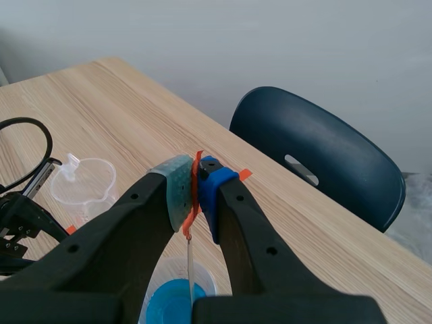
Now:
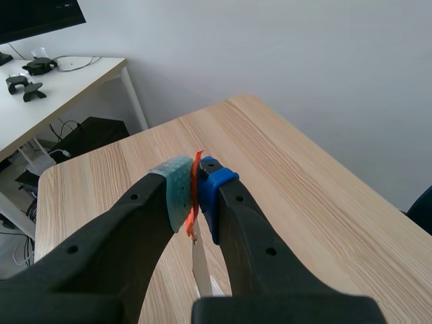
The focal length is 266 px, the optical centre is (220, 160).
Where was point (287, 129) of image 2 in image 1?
[146, 81]
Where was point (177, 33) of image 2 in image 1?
[40, 1]
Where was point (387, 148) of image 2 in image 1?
hidden
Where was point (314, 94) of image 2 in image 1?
[178, 64]
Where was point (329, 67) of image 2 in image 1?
[186, 40]
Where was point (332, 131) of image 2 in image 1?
[198, 96]
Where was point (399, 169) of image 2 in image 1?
hidden
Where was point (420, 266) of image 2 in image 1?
[226, 148]
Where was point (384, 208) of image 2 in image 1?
[209, 121]
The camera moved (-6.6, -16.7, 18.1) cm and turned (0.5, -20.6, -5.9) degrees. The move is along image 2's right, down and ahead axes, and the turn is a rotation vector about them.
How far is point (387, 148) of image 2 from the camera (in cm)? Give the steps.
Match in image 1: hidden, so can't triangulate
Depth by eye ≈ 100.6 cm
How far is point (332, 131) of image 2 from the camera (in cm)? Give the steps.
Match in image 1: (198, 96)
Lens distortion: small
Corrected for the turn = (198, 96) rotated by (-0.5, 20.6, 5.9) degrees = (302, 99)
Parallax in y = 99 − 131 = -32 px
Pixels from centre = 99 − 160 = -61 px
Depth = (focal length × move down − pixels from centre × move ahead) ÷ parallax = (266 × (-16.7) − (-61) × 18.1) ÷ (-32) = (-4442.2 − (-1104.1)) ÷ (-32) = -3338.1 ÷ (-32) = 104.3 cm
